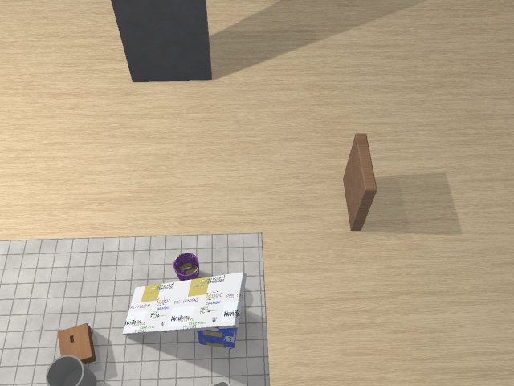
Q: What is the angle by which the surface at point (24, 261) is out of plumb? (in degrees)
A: 90°.
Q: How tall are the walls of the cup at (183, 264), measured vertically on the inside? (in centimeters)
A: 5.2cm.
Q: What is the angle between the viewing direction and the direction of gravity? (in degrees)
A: 32°.
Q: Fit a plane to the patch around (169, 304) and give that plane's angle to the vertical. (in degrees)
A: 55°.
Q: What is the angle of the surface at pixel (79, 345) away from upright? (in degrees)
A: 90°.
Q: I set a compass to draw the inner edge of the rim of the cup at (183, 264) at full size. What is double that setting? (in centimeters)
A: 4.2cm.
